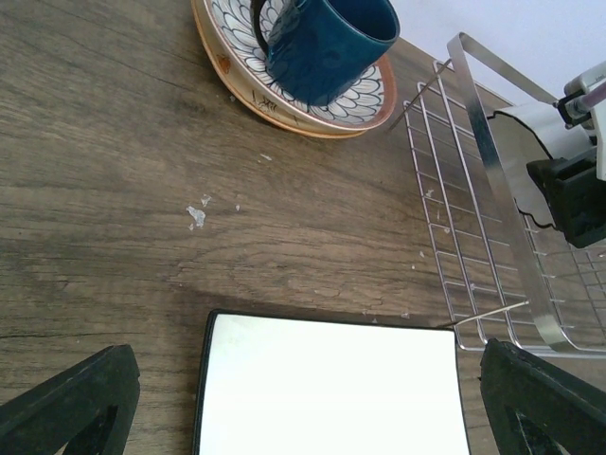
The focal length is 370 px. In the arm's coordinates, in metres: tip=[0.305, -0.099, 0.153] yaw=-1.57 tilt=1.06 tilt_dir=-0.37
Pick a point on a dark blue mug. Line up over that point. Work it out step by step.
Dark blue mug: pixel (323, 43)
Going straight down, the gripper lands at: (168, 405)
Gap right in the image ≈ 0.049 m
Gap up in the image ≈ 0.241 m
Image right, in the arm's axes = (cos(yaw), sin(yaw)) = (cos(-1.57), sin(-1.57)) = (0.001, -1.000)
Image up, in the arm's axes = (-sin(yaw), cos(yaw)) = (1.000, 0.001)
Move = gap right · image right + gap up · image up = 0.049 · (0.001, -1.000) + 0.241 · (1.000, 0.001) = (0.241, -0.049) m
Goal = tip + move = (0.305, -0.099) + (0.241, -0.049) = (0.546, -0.148) m
Distance to move = √(0.241² + (-0.049)²) = 0.246 m
Lined up before the move (within 0.02 m)? 0.246 ≥ 0.02, so no
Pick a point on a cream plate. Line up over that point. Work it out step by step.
Cream plate: pixel (365, 106)
Going straight down, the gripper lands at: (168, 405)
Gap right in the image ≈ 0.134 m
Gap up in the image ≈ 0.271 m
Image right, in the arm's axes = (cos(yaw), sin(yaw)) = (cos(-1.57), sin(-1.57)) = (0.001, -1.000)
Image up, in the arm's axes = (-sin(yaw), cos(yaw)) = (1.000, 0.001)
Move = gap right · image right + gap up · image up = 0.134 · (0.001, -1.000) + 0.271 · (1.000, 0.001) = (0.271, -0.134) m
Goal = tip + move = (0.305, -0.099) + (0.271, -0.134) = (0.576, -0.233) m
Distance to move = √(0.271² + (-0.134)²) = 0.302 m
Lined up before the move (within 0.02 m)? 0.302 ≥ 0.02, so no
